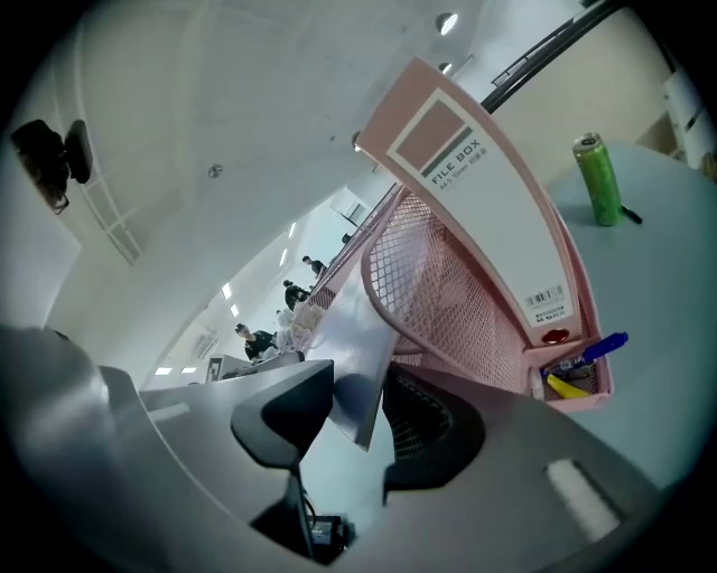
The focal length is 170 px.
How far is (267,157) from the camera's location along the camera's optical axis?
252.5cm

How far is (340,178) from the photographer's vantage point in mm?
4420

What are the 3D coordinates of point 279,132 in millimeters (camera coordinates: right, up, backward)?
(-1495, 2735, -2370)

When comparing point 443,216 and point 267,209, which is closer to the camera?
point 443,216

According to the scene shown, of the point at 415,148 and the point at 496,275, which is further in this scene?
the point at 496,275

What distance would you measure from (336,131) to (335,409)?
5.220m

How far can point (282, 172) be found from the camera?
9.661ft

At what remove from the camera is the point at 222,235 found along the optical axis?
225.8 centimetres

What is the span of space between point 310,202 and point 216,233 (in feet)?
7.414

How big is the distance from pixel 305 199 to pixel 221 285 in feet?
8.424

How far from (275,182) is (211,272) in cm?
205.2

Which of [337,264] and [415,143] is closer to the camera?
[415,143]

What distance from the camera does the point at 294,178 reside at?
3.203m

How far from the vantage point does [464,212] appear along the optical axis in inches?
3.27

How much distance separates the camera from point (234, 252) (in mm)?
2477

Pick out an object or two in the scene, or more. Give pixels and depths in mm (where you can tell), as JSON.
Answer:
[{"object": "pink file box", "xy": [482, 190], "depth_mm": 71}, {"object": "green can", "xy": [597, 179]}]

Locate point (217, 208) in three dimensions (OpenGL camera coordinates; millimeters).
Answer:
(-2279, 1140, -2123)

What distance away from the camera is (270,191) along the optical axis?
2850mm
